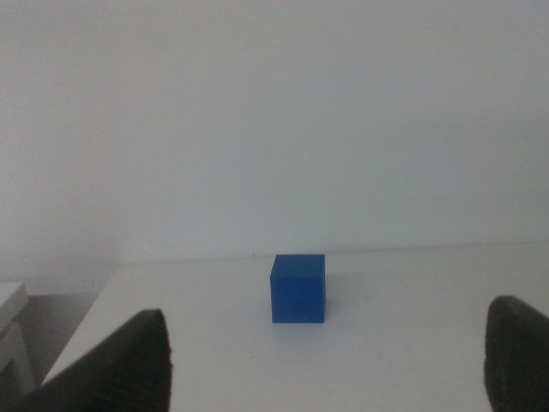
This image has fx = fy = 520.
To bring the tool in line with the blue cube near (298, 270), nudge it left.
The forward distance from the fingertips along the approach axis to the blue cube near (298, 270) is 0.354 meters.
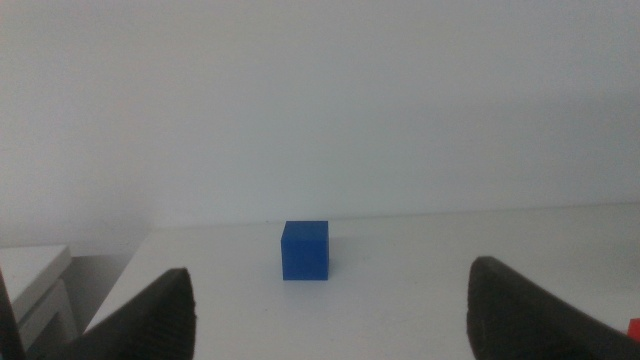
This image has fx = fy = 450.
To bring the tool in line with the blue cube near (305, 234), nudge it left.
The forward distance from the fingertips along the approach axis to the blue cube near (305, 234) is 0.355 meters.
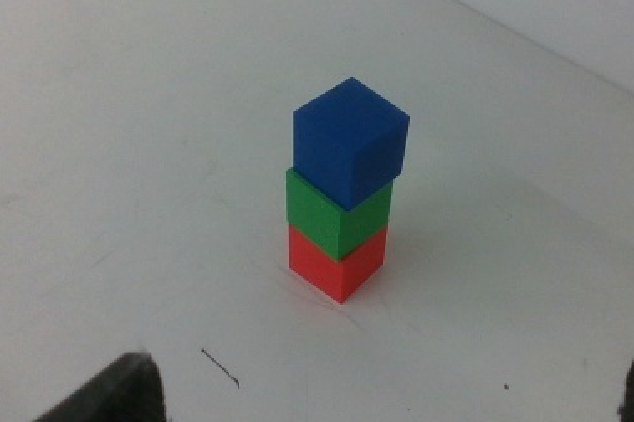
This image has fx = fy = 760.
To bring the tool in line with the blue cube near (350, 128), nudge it left.
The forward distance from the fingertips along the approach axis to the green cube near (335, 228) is 0.345 meters.
